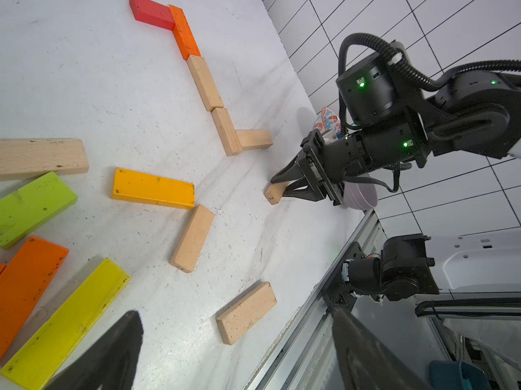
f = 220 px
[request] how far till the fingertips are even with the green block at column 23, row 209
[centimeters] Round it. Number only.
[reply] 9
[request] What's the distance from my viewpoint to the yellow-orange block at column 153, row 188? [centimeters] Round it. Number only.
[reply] 25
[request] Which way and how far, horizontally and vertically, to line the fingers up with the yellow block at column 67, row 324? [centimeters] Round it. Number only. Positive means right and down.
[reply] -13, 7
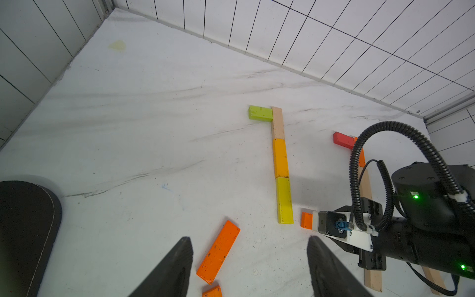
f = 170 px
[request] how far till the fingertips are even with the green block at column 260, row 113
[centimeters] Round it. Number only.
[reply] 35
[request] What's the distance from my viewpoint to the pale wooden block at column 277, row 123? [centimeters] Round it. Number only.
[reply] 42
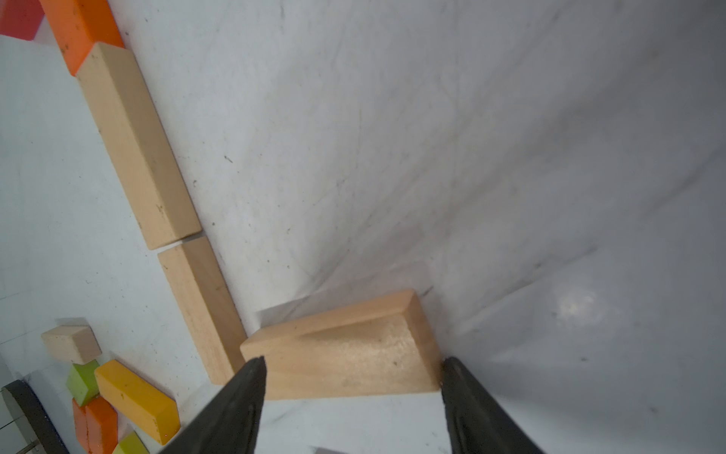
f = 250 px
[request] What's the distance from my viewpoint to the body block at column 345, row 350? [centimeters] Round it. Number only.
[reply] 10
